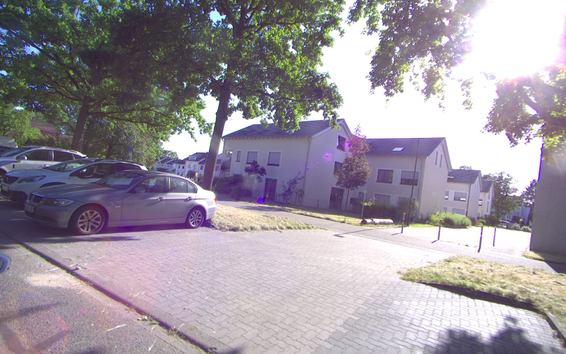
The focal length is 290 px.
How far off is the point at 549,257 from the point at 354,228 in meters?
8.15

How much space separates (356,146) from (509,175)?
6775 centimetres

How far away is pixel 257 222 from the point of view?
1037cm

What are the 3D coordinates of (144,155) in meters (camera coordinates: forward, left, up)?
(37.79, 18.12, 3.62)

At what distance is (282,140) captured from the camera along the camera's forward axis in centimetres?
3188

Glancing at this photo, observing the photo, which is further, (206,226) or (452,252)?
(452,252)

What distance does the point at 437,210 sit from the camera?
3602 centimetres

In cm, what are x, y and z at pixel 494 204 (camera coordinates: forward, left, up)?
(7426, -5368, -487)

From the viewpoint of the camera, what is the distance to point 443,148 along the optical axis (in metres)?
35.5

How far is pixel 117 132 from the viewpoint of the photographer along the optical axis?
34032 mm

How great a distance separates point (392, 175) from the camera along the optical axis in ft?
122

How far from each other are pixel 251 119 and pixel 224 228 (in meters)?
9.27

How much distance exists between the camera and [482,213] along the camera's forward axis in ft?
209

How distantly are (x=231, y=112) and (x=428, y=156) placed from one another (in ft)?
74.0

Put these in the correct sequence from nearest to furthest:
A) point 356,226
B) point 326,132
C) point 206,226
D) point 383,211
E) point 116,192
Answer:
point 116,192
point 206,226
point 356,226
point 383,211
point 326,132

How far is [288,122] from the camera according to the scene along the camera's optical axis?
47.2ft

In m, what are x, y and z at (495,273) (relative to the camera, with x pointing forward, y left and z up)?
(6.78, -4.92, -1.98)

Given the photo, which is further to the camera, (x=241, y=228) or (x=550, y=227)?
(x=550, y=227)

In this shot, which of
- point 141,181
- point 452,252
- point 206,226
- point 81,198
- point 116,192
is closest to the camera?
point 81,198

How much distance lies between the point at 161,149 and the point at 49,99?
3177 centimetres

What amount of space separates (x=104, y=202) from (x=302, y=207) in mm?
20990

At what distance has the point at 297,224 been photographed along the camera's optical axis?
11692mm
